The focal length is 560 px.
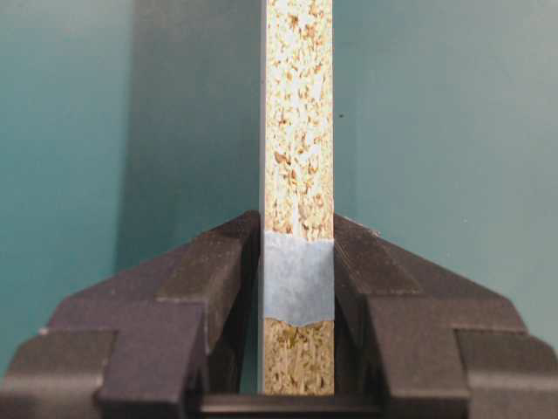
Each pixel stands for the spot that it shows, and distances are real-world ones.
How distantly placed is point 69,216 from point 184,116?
46 mm

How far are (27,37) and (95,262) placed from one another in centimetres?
7.4

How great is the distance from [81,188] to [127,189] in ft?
0.04

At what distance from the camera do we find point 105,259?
16.7cm

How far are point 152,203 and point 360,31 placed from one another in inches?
3.28

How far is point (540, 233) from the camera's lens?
0.16m

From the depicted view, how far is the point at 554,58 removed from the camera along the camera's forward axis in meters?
0.16

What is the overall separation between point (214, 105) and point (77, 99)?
4.3cm

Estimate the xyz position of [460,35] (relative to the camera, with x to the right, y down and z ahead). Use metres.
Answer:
(0.059, -0.053, 0.170)

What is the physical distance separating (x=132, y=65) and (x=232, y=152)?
0.04m

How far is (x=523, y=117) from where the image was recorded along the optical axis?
16.7cm

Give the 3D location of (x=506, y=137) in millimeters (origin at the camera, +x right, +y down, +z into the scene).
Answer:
(72, -21, 168)

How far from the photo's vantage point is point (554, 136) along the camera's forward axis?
164mm

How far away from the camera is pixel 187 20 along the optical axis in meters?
0.18

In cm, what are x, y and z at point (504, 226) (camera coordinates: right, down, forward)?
(7.1, 0.6, 16.6)

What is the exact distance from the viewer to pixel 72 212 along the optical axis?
0.551 feet

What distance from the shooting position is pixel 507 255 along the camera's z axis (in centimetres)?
16.7

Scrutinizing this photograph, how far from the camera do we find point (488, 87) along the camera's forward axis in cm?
16.9
